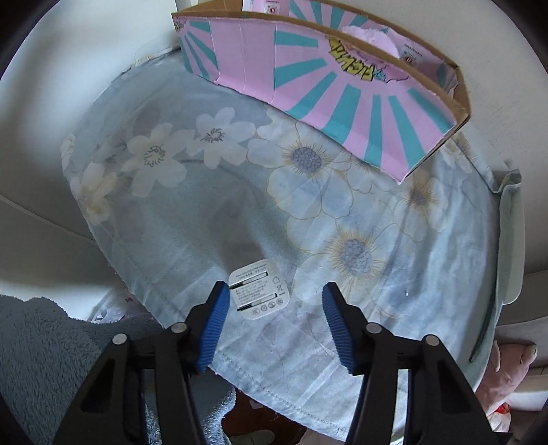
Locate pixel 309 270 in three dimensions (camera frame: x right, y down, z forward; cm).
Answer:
(2.3, 2.7, 13.6)

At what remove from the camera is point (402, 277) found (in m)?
0.131

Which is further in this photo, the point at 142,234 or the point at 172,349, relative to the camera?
the point at 142,234

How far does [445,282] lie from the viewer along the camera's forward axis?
12.7cm

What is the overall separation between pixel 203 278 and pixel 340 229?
0.102m

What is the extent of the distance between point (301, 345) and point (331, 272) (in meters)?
0.053

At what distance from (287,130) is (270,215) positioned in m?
0.085

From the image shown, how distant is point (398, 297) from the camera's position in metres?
0.127

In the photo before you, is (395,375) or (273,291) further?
(273,291)

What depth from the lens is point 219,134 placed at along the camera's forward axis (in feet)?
0.581

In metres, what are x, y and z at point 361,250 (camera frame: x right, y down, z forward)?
(0.061, 0.015, 0.139)

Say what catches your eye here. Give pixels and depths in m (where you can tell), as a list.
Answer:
- floral cloth [205, 191]: 0.159 m
- blue-grey fleece [45, 359]
- white charger plug [261, 289]: 0.131 m
- box [342, 89]

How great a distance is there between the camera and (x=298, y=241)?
0.142 meters

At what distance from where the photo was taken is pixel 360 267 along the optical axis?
135 millimetres

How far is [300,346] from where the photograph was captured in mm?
121

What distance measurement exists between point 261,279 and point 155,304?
3.27 inches

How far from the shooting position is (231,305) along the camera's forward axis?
131mm

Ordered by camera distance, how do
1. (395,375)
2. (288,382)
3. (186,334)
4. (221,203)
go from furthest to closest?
(221,203) > (288,382) > (186,334) > (395,375)
